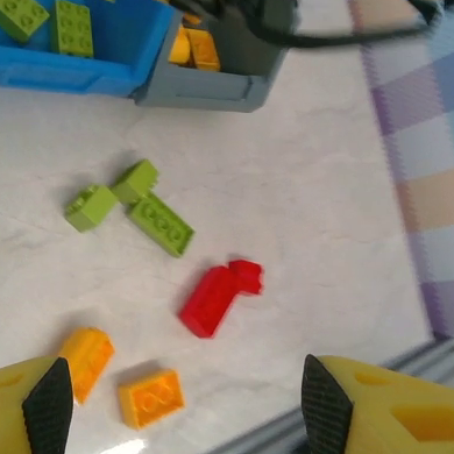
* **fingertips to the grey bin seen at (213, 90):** 0.38 meters.
